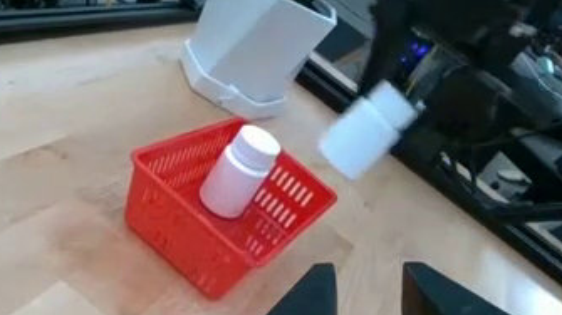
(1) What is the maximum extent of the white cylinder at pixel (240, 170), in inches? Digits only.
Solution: 3.0
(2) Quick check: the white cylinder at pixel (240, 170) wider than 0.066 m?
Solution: nope
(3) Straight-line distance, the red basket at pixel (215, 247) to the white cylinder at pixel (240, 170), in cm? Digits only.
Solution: 8.4
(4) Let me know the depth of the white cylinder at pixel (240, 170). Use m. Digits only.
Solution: 0.417
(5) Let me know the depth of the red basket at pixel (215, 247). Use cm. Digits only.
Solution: 35.1
